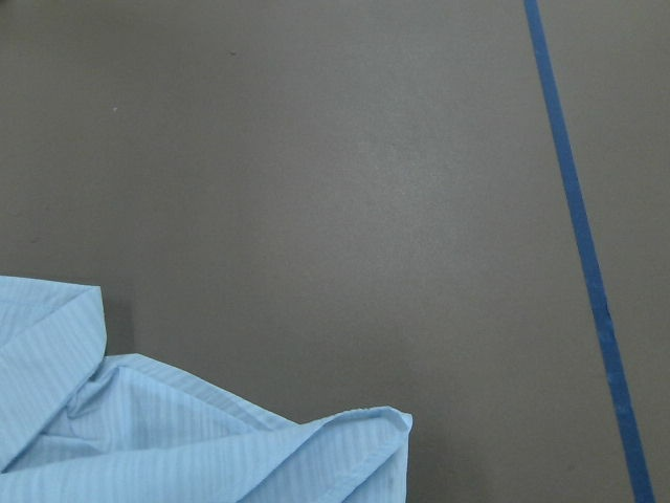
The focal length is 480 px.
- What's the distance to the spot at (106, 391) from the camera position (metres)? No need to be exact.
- around 0.25 m
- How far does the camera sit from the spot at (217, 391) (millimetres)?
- around 254 mm
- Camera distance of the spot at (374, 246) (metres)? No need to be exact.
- around 0.29 m
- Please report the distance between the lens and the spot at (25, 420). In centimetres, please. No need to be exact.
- around 25 cm
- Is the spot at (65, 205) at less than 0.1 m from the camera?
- no
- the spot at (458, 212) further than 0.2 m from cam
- yes
